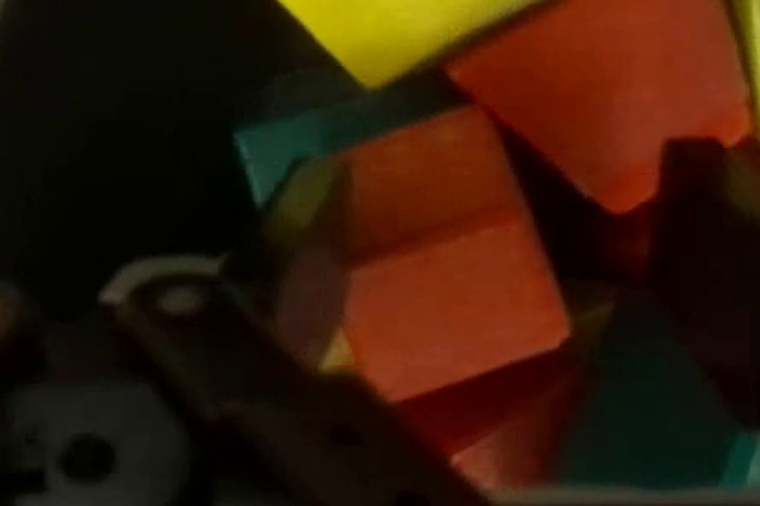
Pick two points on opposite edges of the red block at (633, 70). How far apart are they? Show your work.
True size ≈ 3.3 cm
Endpoints: (534, 147), (723, 2)
Apparent size = √((723 − 534)² + (147 − 2)²) = 238 px
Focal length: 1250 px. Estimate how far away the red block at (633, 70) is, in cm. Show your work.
Depth = focal length × true size ÷ apparent size = 1250 × 3.3 ÷ 238 = 17.3 cm
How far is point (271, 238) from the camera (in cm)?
14.9
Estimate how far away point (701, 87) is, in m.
0.177
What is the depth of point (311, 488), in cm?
8.7
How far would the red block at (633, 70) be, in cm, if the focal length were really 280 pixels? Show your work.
Depth = focal length × true size ÷ apparent size = 280 × 3.3 ÷ 238 = 3.9 cm
